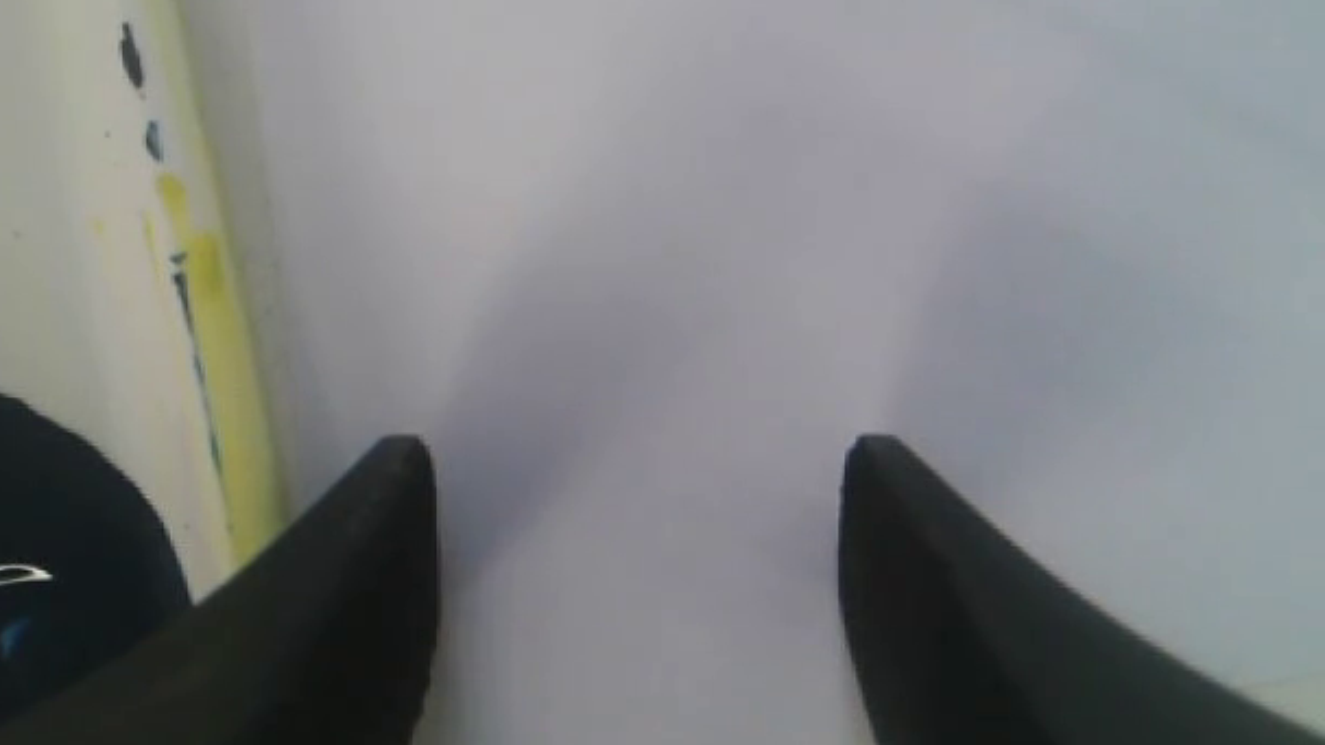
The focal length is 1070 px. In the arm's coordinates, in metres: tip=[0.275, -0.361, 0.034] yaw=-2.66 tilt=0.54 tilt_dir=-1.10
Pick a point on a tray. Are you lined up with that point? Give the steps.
Tray: at (60, 191)
Where the gripper would land: (636, 507)
Error right in the picture ≈ -0.071 m
Error up in the picture ≈ 0.038 m
Picture right, in the arm's axes = (cos(yaw), sin(yaw)) = (cos(-2.66), sin(-2.66)) = (-0.886, -0.463)
Picture up, in the arm's axes = (-sin(yaw), cos(yaw)) = (0.463, -0.886)
Move = error right × picture right + error up × picture up = -0.071 × (-0.886, -0.463) + 0.038 × (0.463, -0.886) = (0.080, -0.001) m
Goal = tip + move = (0.275, -0.361) + (0.080, -0.001) = (0.355, -0.362) m
Length of the move = √(0.080² + (-0.001)²) = 0.080 m
Lined up (within 0.02 m)? 0.080 ≥ 0.02, so no
